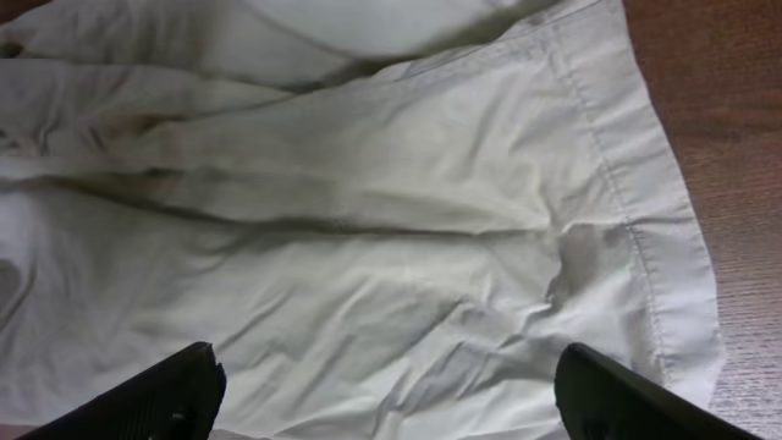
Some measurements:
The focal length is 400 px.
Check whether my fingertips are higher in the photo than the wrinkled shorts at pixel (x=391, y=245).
no
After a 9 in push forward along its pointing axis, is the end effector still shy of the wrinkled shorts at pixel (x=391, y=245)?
no
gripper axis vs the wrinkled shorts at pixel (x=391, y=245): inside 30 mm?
no
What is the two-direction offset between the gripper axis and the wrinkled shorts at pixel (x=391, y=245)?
0.1 in right, 1.7 in down
